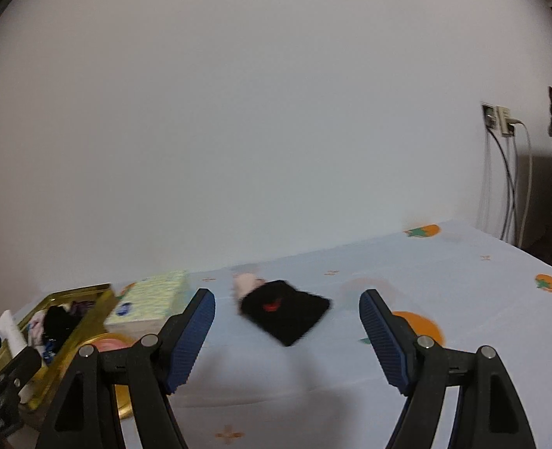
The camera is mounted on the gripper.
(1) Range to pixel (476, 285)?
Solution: Depth: 241 mm.
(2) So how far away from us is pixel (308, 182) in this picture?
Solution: About 421 mm.
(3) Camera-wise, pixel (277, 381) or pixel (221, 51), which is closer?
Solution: Pixel (277, 381) is in front.
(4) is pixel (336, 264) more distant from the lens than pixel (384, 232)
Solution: no
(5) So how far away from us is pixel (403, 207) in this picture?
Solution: Approximately 457 mm.
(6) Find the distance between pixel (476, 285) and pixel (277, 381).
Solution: Just about 290 mm.
